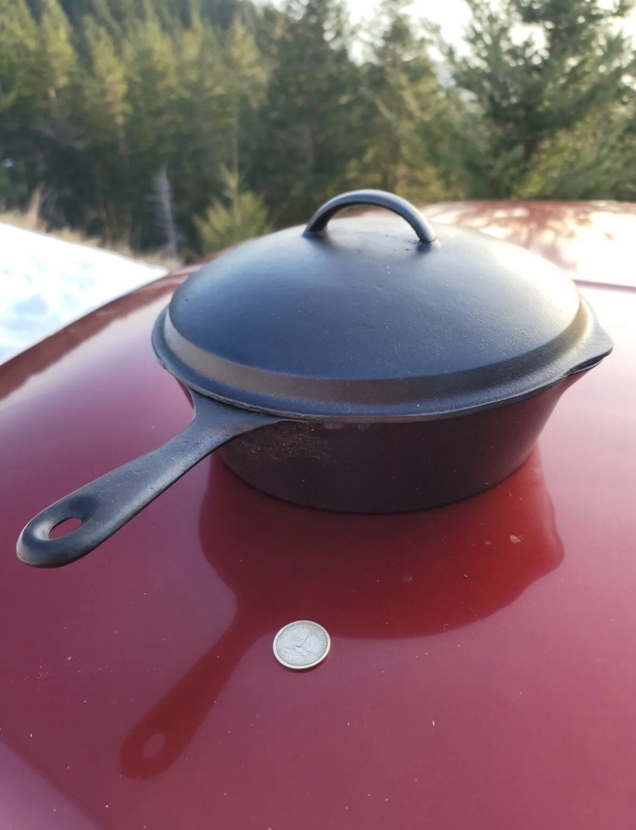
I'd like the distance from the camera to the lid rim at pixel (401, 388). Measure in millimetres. Close to 411 mm.
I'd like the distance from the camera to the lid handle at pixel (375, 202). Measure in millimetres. Close to 482 mm.
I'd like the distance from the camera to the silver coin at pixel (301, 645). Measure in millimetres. Close to 415 mm.
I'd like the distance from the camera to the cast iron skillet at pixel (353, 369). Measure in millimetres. Close to 414 mm.
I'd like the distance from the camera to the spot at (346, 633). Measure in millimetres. Close to 420 mm.
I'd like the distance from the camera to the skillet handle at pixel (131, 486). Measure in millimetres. Close to 372 mm.
